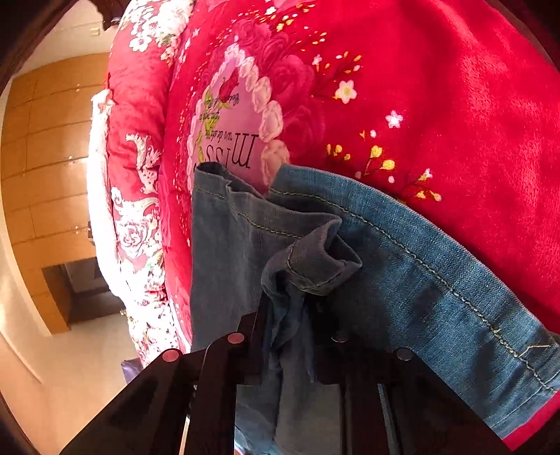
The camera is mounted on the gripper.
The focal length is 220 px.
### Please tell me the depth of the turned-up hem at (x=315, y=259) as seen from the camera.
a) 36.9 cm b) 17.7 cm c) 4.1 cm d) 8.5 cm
d

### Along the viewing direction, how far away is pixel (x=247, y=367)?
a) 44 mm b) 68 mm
b

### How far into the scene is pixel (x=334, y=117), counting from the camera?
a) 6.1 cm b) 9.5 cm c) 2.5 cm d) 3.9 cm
b

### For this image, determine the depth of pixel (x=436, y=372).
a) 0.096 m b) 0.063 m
b

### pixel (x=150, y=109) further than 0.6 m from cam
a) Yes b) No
b

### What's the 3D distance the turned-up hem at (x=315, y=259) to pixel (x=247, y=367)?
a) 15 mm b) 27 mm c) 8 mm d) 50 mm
d

